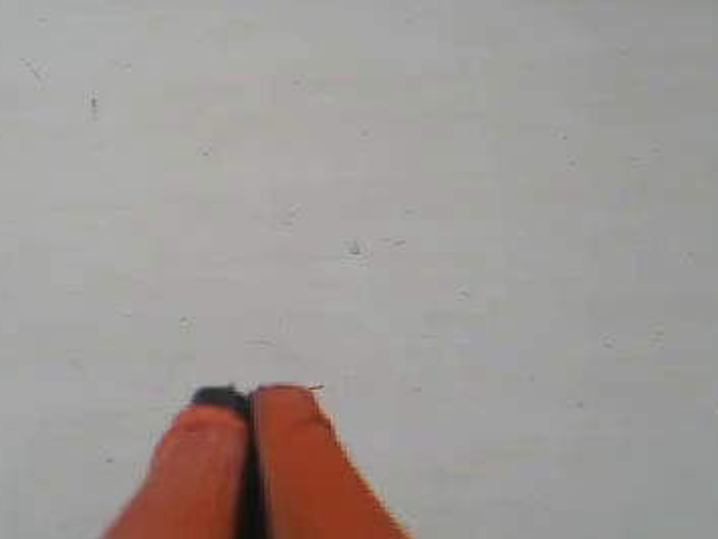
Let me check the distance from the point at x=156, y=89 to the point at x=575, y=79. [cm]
22.2 centimeters
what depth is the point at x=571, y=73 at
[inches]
21.1 inches
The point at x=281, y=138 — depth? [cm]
48.7 centimeters
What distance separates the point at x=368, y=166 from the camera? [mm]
469 millimeters
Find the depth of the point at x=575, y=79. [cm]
53.2 centimeters
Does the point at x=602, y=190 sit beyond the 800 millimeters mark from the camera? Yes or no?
no
